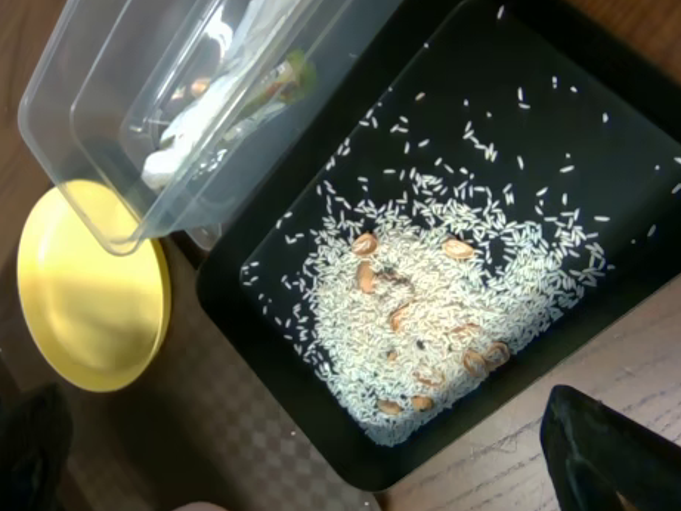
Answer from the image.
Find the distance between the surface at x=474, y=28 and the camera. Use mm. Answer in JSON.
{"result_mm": 276}
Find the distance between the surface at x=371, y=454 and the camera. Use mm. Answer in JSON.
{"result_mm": 323}
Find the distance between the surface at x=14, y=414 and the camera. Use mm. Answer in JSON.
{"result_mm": 79}
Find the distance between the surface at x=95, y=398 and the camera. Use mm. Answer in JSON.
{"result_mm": 435}
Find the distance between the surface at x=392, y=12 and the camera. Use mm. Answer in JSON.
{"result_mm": 277}
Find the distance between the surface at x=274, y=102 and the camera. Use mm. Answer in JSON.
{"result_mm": 271}
